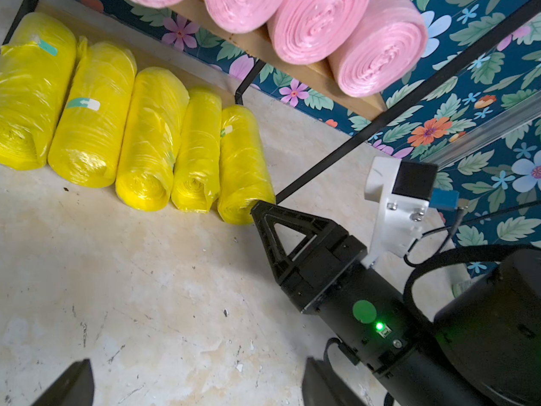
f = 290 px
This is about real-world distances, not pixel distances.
The distance from the spot at (452, 38) to the spot at (334, 388) is 668 millimetres.
The distance from the spot at (251, 316) to the spot at (191, 184) is 141 millimetres.
The distance from the spot at (283, 100) to the spot at (455, 337) is 513 millimetres.
In this image, the depth of the spot at (251, 316) is roughly 295 millimetres.
In terms of distance to the camera, between the spot at (146, 229) and the spot at (455, 337) the larger belongs to the spot at (146, 229).
Out of the spot at (334, 388) and the spot at (452, 38), the one further from the camera is the spot at (452, 38).
Seen from the camera, the spot at (283, 100) lies at a depth of 614 millimetres.
The z-distance from the camera to the spot at (191, 184) is 265 millimetres.
